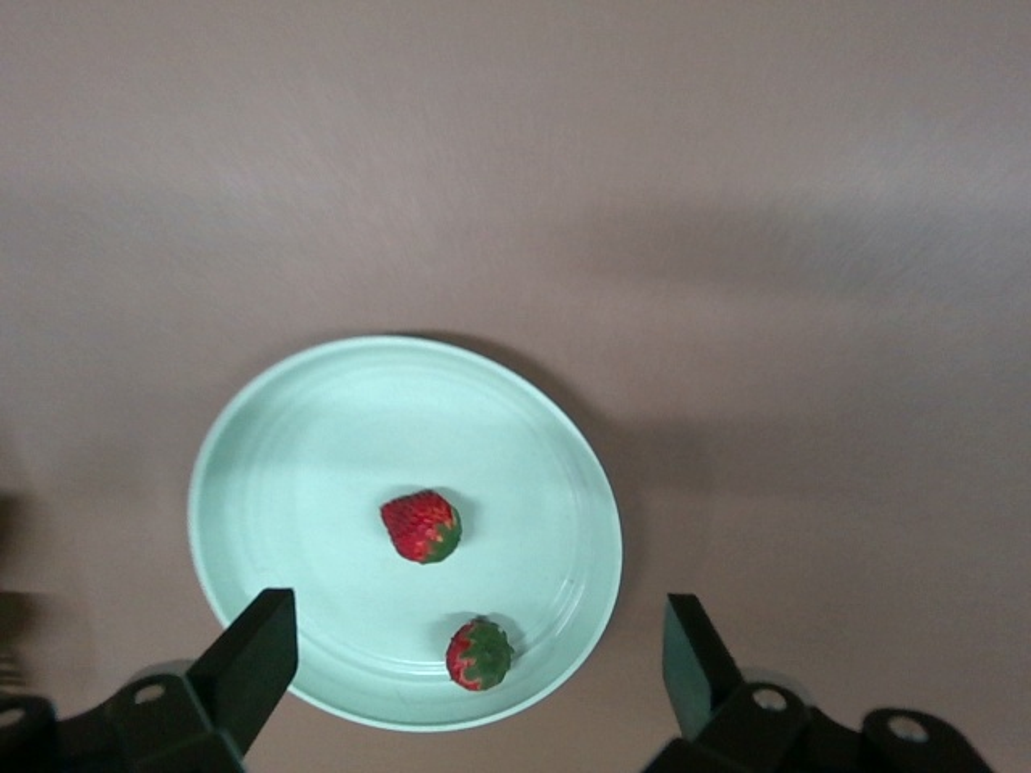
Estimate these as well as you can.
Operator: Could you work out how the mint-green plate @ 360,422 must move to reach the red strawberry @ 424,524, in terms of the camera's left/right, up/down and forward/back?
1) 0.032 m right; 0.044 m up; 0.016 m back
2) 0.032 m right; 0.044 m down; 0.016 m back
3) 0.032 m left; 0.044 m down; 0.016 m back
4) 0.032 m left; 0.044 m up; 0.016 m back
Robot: 2
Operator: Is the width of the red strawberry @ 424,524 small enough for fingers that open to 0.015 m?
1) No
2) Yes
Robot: 1
